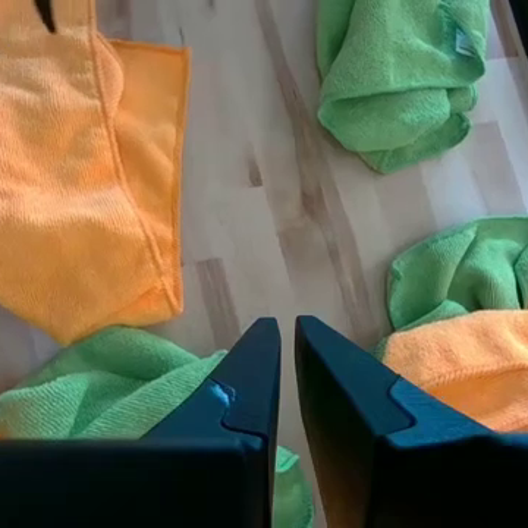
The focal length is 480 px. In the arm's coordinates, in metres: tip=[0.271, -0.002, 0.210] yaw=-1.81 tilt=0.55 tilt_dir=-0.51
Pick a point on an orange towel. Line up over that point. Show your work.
Orange towel: at (24, 182)
Spot straight below the gripper: (213, 342)
Error right in the picture ≈ -0.121 m
Error up in the picture ≈ 0.097 m
Picture right, in the arm's axes = (cos(yaw), sin(yaw)) = (cos(-1.81), sin(-1.81)) = (-0.237, -0.972)
Picture up, in the arm's axes = (-sin(yaw), cos(yaw)) = (0.972, -0.237)
Move = error right × picture right + error up × picture up = -0.121 × (-0.237, -0.972) + 0.097 × (0.972, -0.237) = (0.123, 0.095) m
Target = tip + move = (0.271, -0.002) + (0.123, 0.095) = (0.394, 0.093) m
Distance to move = √(0.123² + 0.095²) = 0.155 m
Lined up before moving (within 0.02 m)? 0.155 ≥ 0.02, so no
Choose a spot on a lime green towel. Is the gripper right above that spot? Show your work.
Lime green towel: at (503, 258)
Spot straight below the gripper: (213, 342)
Error right in the picture ≈ 0.227 m
Error up in the picture ≈ 0.067 m
Picture right, in the arm's axes = (cos(yaw), sin(yaw)) = (cos(-1.81), sin(-1.81)) = (-0.237, -0.972)
Picture up, in the arm's axes = (-sin(yaw), cos(yaw)) = (0.972, -0.237)
Move = error right × picture right + error up × picture up = 0.227 × (-0.237, -0.972) + 0.067 × (0.972, -0.237) = (0.011, -0.237) m
Target = tip + move = (0.271, -0.002) + (0.011, -0.237) = (0.282, -0.239) m
Distance to move = √(0.011² + (-0.237)²) = 0.237 m
Lined up (within 0.02 m)? 0.237 ≥ 0.02, so no
